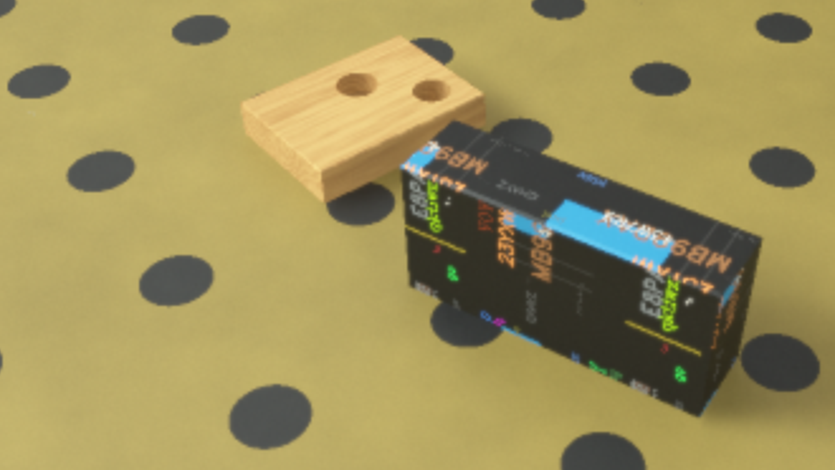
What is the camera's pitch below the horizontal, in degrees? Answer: ~42°
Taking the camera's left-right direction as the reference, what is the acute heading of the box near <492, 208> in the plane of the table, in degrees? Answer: ~35°
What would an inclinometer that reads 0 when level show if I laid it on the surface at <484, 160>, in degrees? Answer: ~0°
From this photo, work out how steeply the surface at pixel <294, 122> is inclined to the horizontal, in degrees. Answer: ~0°
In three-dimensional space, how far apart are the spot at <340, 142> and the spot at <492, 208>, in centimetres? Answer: ~8.4 centimeters
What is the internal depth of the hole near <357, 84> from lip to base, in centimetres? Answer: ~0.7 centimeters
